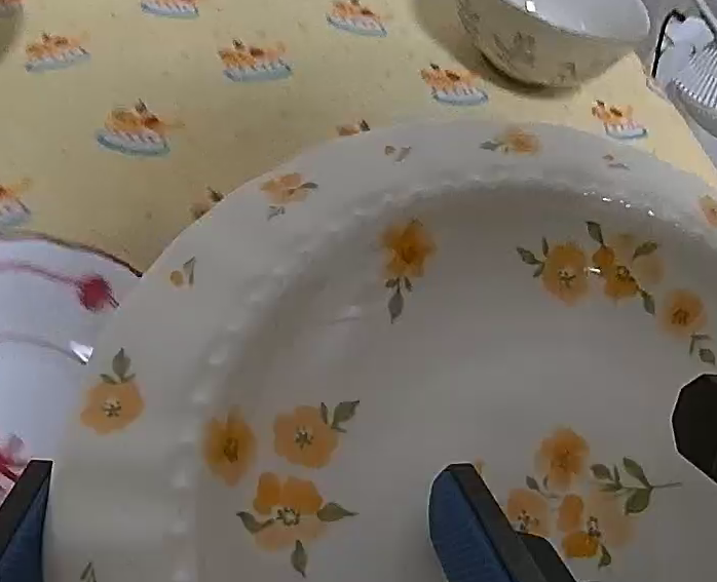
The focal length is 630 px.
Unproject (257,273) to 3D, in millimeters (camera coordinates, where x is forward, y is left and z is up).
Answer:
(127, 20, 4)

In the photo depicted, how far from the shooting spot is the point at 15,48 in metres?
0.31

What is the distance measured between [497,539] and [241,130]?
0.25 metres

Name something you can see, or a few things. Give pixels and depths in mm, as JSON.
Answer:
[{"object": "yellow tablecloth", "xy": [143, 79], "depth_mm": 311}]

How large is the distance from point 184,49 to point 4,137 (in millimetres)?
113

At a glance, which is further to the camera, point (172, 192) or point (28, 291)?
point (172, 192)

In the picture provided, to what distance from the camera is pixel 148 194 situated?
271 millimetres

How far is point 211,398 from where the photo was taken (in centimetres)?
11.0

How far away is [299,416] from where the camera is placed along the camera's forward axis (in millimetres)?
129

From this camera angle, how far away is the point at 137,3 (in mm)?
346

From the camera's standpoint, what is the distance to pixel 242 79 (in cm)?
32.3

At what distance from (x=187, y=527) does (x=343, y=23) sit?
1.116 feet

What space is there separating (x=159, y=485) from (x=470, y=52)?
13.68 inches

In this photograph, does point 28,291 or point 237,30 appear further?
point 237,30

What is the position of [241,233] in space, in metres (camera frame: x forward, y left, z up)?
(0.133, 0.025, 0.012)

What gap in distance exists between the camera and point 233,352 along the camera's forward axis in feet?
0.38

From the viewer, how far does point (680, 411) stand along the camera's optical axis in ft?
0.43

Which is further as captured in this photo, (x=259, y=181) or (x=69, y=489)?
(x=259, y=181)
